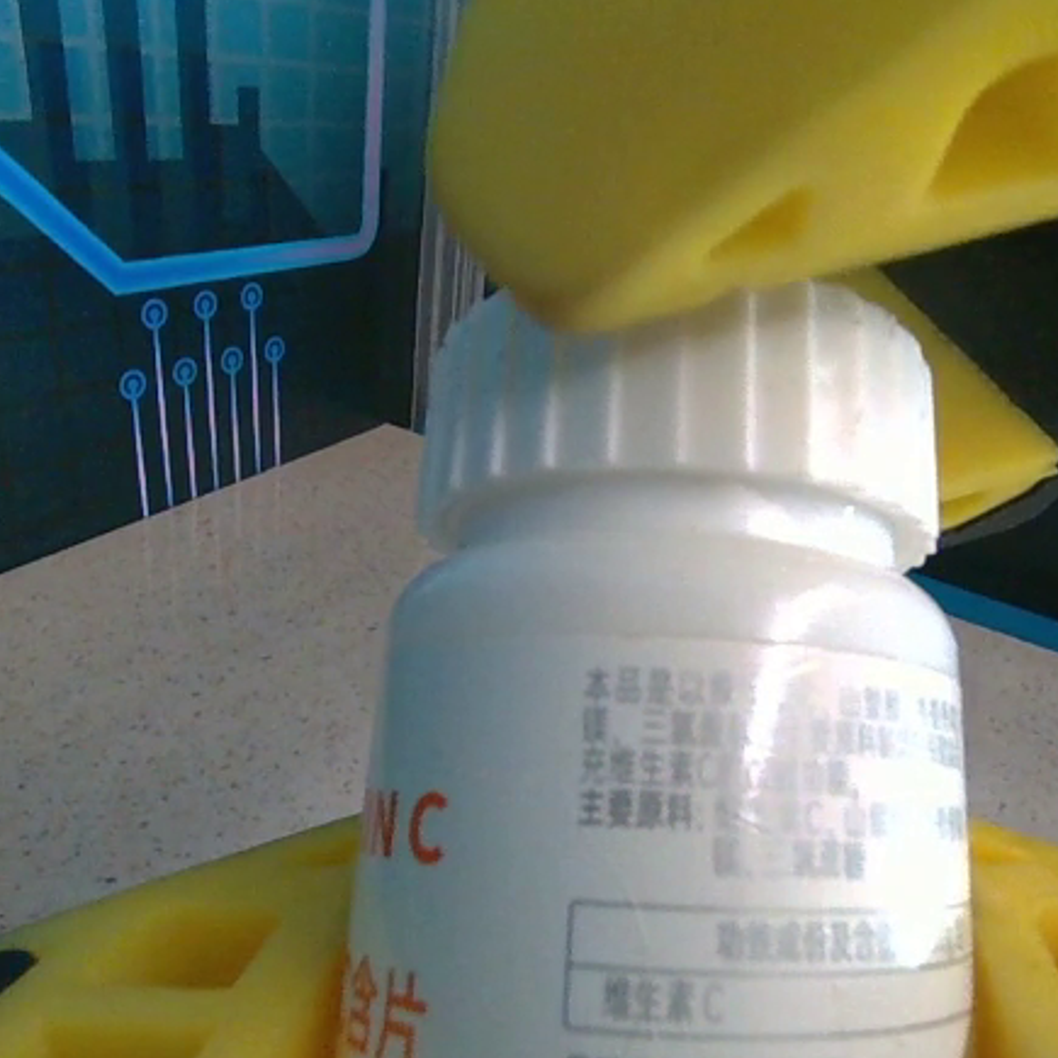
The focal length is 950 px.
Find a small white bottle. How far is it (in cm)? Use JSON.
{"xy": [662, 867], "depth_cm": 5.2}
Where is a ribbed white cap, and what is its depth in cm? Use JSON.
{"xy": [796, 383], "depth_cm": 6.2}
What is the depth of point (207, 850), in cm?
36.3
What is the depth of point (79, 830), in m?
0.362
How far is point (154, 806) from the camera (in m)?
0.379
